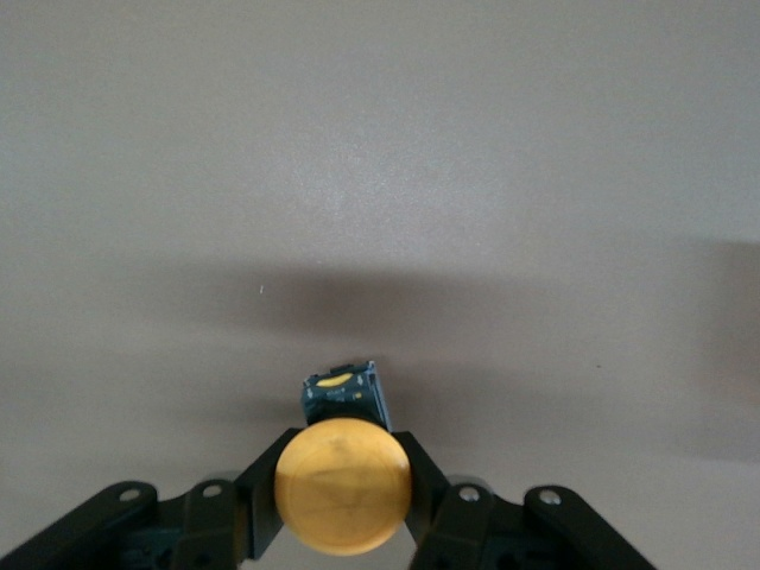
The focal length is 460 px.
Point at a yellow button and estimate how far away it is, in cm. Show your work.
Location: (344, 474)
Edges: (274, 486), (410, 486)
Apparent span = 410 − 274 = 136 px
Actual span ≈ 3.8 cm
Distance from the camera = focal length × actual span ÷ apparent span = 460 × 3.8 ÷ 136 = 12.9 cm
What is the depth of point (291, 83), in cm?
21.4
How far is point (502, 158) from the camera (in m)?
0.219
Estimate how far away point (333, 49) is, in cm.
21.3
